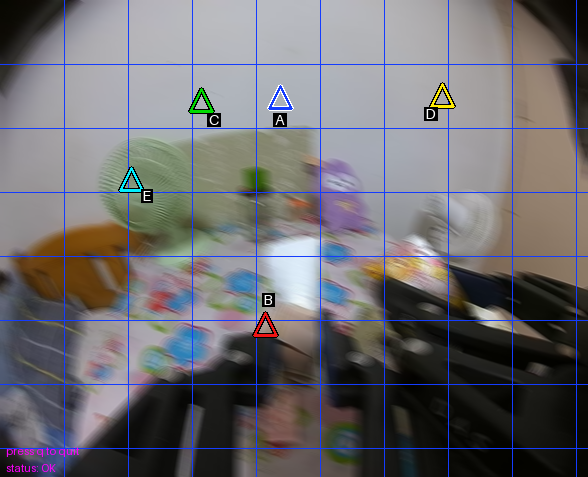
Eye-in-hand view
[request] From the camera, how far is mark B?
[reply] 10.0 centimetres.
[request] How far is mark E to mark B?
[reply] 43.9 centimetres.
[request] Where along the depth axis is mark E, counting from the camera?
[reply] 34.2 centimetres.
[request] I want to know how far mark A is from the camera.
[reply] 51.5 centimetres.
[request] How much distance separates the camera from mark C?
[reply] 47.0 centimetres.
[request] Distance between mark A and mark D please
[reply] 61.7 centimetres.
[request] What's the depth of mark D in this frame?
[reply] 55.2 centimetres.
